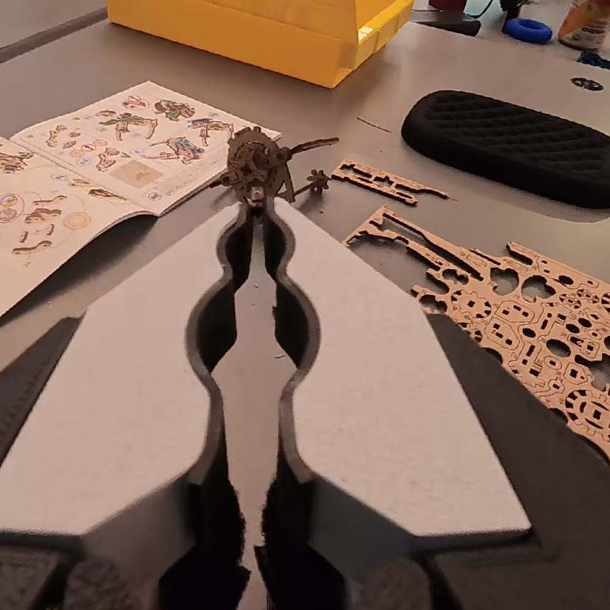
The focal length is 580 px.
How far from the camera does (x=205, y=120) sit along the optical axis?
46.9 cm

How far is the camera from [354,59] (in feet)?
1.717

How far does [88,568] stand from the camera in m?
0.062

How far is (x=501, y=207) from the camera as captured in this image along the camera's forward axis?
443mm

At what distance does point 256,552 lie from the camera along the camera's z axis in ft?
0.746

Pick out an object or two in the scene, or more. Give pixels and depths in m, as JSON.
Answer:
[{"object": "open booklet", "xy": [18, 202], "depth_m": 0.329}, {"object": "part sheet", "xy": [538, 323], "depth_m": 0.347}, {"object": "small wooden model", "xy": [256, 165], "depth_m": 0.357}]

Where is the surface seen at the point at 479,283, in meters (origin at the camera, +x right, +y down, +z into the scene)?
(0.105, -0.015, 0.365)

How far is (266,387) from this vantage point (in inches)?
11.14

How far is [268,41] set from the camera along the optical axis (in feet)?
1.777

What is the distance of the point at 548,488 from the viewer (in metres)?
0.073
